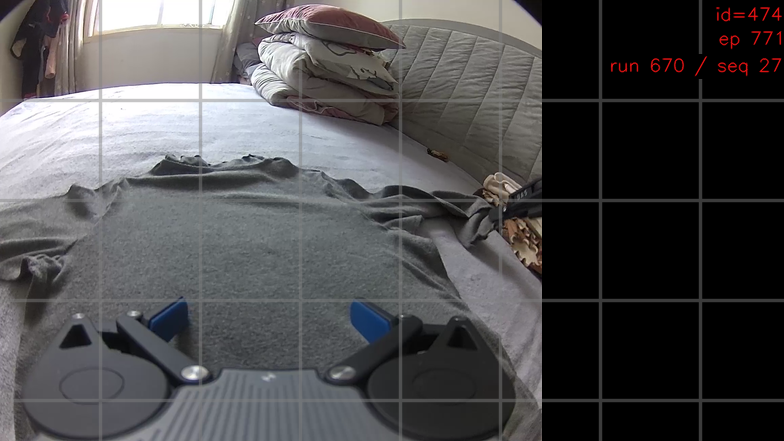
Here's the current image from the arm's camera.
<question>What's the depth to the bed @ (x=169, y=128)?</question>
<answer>Around 45.8 centimeters</answer>
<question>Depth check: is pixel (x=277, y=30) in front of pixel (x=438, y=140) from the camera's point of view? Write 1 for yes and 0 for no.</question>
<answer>0</answer>
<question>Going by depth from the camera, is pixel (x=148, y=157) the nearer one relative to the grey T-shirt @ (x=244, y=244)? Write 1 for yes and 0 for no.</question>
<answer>0</answer>
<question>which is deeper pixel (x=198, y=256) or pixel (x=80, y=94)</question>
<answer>Pixel (x=80, y=94)</answer>
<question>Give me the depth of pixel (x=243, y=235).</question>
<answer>Around 22.5 centimeters</answer>
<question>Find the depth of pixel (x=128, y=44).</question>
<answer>Around 152.7 centimeters</answer>
